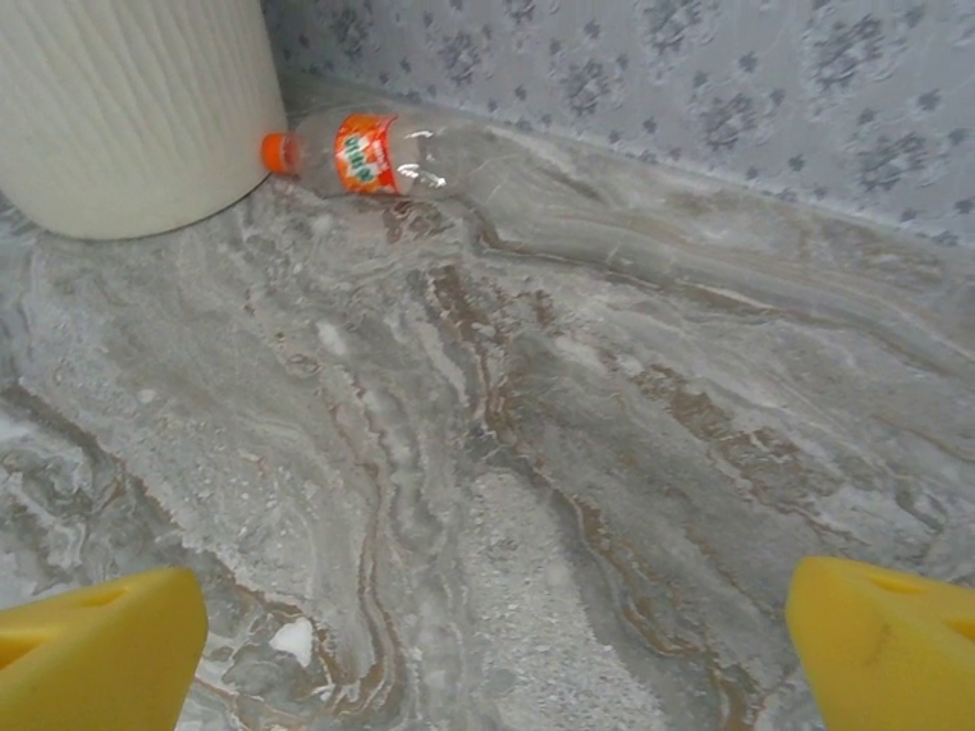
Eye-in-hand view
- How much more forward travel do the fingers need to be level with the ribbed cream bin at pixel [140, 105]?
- 33.4 centimeters.
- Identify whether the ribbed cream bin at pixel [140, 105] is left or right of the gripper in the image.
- Left.
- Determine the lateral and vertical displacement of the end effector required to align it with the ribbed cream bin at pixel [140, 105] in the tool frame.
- 21.8 centimeters to the left, 6.2 centimeters up.
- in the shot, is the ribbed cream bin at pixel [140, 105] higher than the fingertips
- Yes.
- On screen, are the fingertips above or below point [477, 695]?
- Above.
